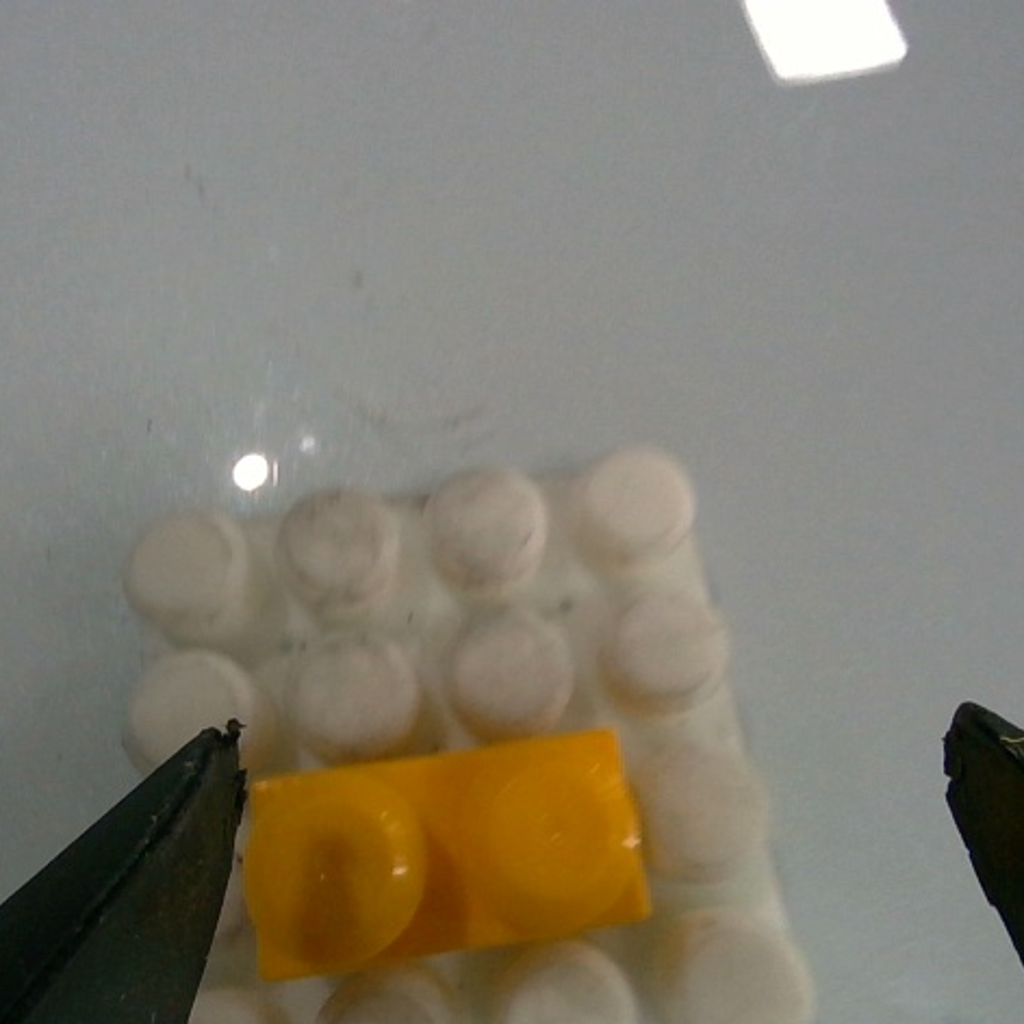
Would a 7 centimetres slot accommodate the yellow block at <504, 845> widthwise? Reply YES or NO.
YES

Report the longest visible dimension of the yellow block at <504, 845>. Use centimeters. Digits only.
6

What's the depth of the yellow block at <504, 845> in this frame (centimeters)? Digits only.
13

